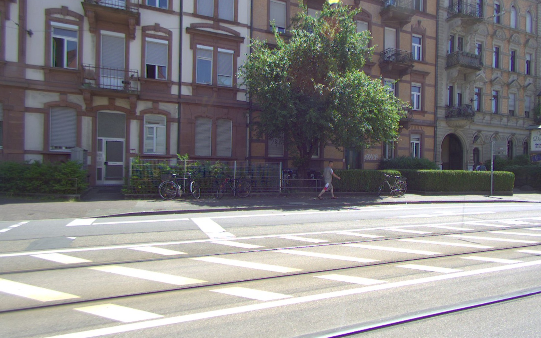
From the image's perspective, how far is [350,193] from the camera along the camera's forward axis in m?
15.8

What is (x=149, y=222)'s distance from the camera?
27.5 ft

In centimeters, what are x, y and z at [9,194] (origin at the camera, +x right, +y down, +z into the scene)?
(-986, 93, 1265)

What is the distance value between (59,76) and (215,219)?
12.1m

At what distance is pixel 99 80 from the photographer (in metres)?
16.3

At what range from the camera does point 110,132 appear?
16.6 m

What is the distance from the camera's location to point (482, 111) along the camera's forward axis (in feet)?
87.3

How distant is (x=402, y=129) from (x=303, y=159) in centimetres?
1091

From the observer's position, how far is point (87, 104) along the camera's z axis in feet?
52.0

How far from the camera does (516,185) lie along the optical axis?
75.6ft

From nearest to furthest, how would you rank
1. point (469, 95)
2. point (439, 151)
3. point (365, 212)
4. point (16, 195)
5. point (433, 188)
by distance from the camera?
point (365, 212) < point (16, 195) < point (433, 188) < point (469, 95) < point (439, 151)

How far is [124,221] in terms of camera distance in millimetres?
8550

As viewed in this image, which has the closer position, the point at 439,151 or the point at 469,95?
the point at 469,95

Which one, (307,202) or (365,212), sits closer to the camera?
(365,212)

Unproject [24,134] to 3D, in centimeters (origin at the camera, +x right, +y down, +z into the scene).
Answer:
(-1112, -151, 1504)

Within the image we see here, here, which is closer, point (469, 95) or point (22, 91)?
point (22, 91)

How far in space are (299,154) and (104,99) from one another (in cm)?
996

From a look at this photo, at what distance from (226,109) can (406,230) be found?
13022 mm

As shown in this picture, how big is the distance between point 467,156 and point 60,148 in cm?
2791

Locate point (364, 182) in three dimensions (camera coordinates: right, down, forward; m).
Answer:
(4.65, 0.62, 16.06)

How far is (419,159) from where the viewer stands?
21.8m

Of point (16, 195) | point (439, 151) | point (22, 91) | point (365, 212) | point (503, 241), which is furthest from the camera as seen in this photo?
point (439, 151)

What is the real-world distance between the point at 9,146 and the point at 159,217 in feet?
34.1
